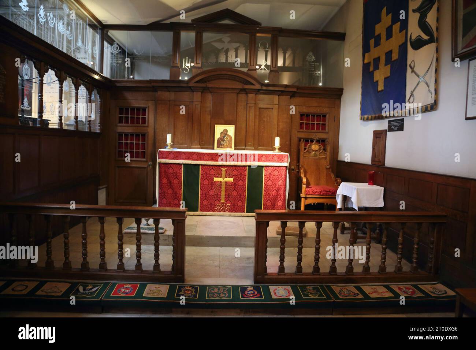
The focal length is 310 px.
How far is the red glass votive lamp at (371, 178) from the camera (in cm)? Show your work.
Edges: (371, 170), (370, 185)
Real span ~ 22.8 cm
Span in pixels = sqrt((371 - 370)**2 + (185 - 170)**2) = 15 px
Distance = focal length * real span / span in pixels = 310 * 22.8 / 15 = 471.2 cm
